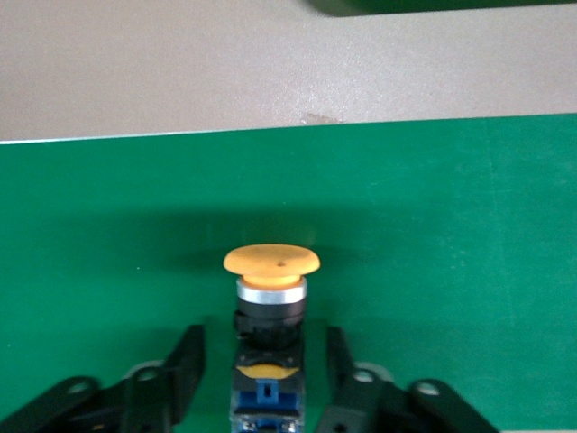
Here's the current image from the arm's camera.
The yellow-capped button at (271, 270) and the spot at pixel (382, 182) differ in depth, and the closer of them is the yellow-capped button at (271, 270).
The spot at pixel (190, 306) and the spot at pixel (229, 15) differ in depth, and the closer of them is the spot at pixel (190, 306).
The spot at pixel (270, 230) and the spot at pixel (226, 54) differ in depth, and the closer of them is the spot at pixel (270, 230).
